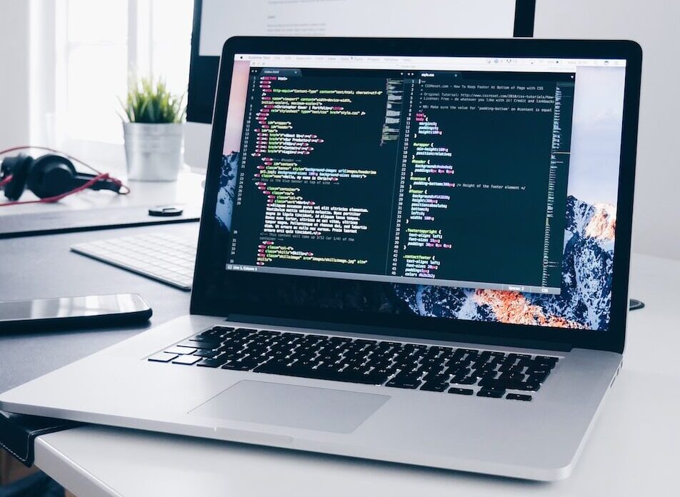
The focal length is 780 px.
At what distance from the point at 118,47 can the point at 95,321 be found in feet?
9.22

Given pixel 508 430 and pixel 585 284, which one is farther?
pixel 585 284

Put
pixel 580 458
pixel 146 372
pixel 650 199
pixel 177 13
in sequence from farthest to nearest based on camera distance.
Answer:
1. pixel 177 13
2. pixel 650 199
3. pixel 146 372
4. pixel 580 458

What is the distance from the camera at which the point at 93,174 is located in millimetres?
1526

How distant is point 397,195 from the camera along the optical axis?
0.67 m

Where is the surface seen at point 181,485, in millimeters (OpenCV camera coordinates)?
(-81, 121, 398)

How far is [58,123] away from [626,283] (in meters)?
2.57

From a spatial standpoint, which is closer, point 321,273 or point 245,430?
point 245,430

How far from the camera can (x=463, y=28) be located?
0.90 metres

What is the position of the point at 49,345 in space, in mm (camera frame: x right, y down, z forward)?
(-227, 76, 610)

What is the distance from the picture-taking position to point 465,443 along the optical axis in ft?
1.39

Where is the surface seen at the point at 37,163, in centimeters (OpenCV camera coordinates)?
(-53, -15, 137)

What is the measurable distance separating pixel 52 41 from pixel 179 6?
0.84 meters

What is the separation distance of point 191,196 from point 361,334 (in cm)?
93

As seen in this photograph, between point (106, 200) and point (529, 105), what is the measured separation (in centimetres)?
96

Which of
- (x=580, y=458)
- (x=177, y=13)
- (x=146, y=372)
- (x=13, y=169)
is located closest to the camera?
(x=580, y=458)

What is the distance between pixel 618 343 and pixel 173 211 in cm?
81

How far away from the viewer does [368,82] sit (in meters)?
0.70

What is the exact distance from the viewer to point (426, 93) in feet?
2.23

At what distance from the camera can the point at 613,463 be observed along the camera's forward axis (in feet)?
1.40

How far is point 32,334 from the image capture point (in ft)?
2.10

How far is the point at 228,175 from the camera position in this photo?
0.71 metres

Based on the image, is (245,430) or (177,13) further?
(177,13)
